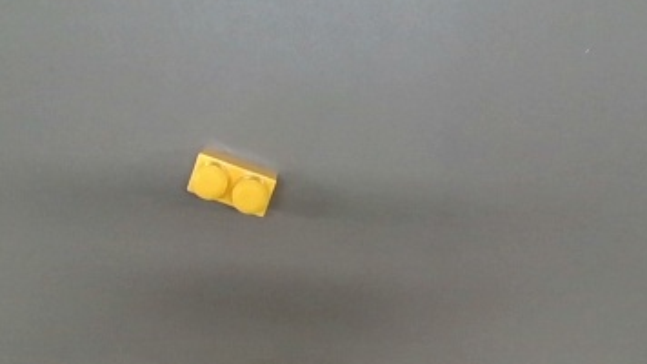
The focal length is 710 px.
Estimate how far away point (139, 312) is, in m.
0.589
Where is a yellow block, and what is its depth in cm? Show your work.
Pixel: (222, 177)
Edge pixels: (193, 169), (270, 196)
Span in pixels = √((270 - 193)² + (196 - 169)²) = 82 px
Actual span ≈ 6.1 cm
Distance from the camera = focal length × actual span / span in pixels = 710 × 6.1 / 82 = 52.8 cm
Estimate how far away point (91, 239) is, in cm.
57.8
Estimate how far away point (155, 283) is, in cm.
58.5
